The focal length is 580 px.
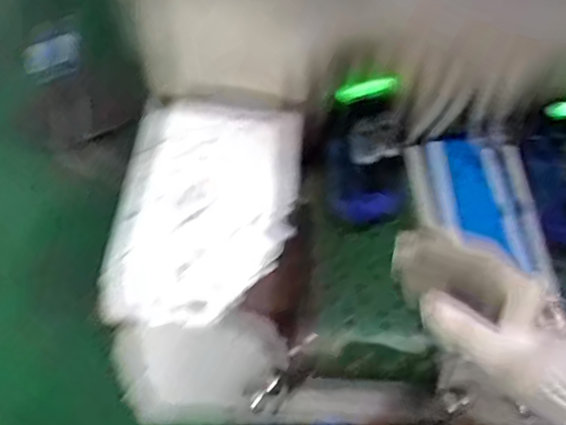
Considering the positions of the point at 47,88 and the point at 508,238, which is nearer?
the point at 508,238

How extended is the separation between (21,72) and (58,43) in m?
0.166

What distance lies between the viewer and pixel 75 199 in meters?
2.320

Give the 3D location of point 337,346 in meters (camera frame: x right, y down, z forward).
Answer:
(0.054, 0.135, 0.582)

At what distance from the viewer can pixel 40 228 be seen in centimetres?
237.9

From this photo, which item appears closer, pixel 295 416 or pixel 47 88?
pixel 295 416

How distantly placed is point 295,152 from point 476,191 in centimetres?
21.6

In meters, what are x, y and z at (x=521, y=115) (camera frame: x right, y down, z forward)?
(0.286, -0.116, 0.695)

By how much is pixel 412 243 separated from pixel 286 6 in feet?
1.161

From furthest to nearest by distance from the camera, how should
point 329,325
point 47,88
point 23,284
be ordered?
point 23,284 > point 47,88 > point 329,325

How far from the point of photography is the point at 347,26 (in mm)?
650

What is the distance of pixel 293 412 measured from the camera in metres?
0.627

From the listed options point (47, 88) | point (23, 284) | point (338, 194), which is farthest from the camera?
point (23, 284)

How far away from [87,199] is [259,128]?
1833 millimetres

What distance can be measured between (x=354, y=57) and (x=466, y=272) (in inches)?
14.35

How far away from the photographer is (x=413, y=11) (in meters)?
0.486

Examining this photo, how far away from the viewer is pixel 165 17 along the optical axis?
69.4 centimetres

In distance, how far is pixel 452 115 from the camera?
68.1 cm

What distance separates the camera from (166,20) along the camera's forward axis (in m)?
0.695

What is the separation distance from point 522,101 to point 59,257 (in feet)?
7.067

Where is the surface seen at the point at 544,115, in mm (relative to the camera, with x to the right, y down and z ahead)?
(289, -107, 640)

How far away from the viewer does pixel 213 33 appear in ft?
2.160

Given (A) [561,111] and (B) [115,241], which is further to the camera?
(A) [561,111]
